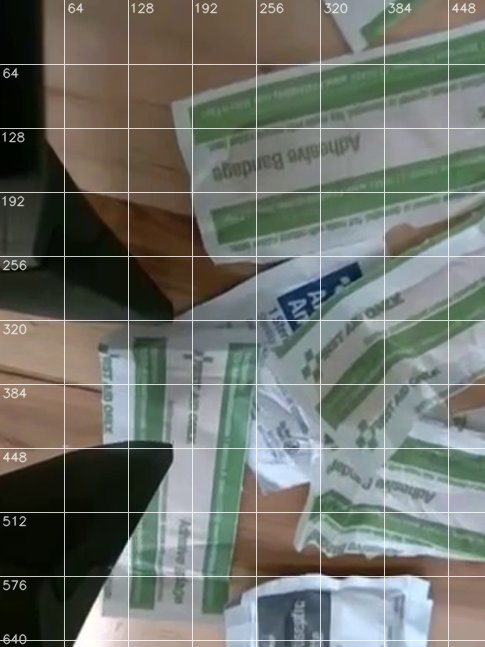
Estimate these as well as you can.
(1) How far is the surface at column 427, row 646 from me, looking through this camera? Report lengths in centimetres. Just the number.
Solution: 13.4
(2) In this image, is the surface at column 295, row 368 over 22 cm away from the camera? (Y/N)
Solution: N
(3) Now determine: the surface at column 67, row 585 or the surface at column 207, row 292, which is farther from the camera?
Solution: surface at column 207, row 292
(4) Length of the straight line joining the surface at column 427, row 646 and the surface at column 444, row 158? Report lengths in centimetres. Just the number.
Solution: 12.9
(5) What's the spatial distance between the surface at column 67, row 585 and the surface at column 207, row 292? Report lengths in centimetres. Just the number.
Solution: 6.2
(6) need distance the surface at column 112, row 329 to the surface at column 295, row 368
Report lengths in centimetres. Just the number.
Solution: 4.2
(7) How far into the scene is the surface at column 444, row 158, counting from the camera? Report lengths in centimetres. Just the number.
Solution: 9.4
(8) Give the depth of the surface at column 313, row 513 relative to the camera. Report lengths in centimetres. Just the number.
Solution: 11.9
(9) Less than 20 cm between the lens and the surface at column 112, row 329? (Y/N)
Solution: Y
